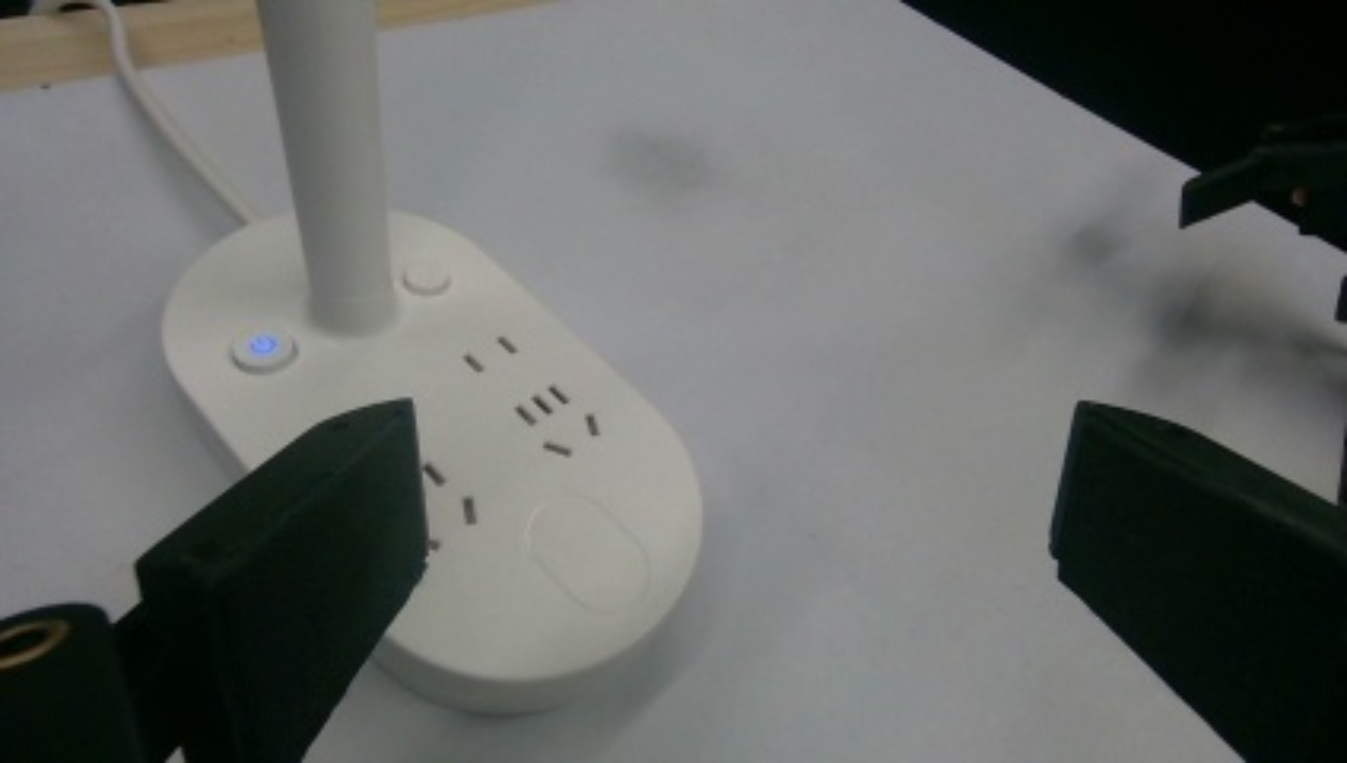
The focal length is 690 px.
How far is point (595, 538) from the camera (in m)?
0.182
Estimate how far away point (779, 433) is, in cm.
26.2
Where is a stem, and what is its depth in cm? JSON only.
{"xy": [338, 157], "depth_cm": 15.8}
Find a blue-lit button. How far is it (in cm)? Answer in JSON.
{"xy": [262, 344], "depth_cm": 19.0}
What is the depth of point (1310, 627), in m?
0.062
